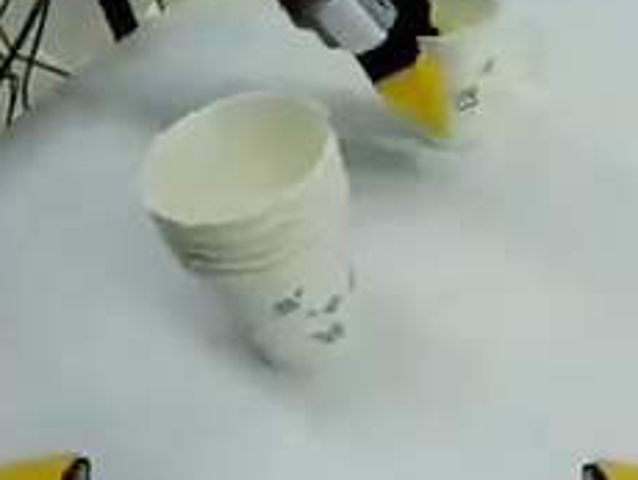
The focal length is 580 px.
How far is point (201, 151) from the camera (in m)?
0.230
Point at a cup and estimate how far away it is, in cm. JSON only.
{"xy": [245, 181], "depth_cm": 23.6}
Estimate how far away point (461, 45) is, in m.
0.301
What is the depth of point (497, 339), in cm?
25.0
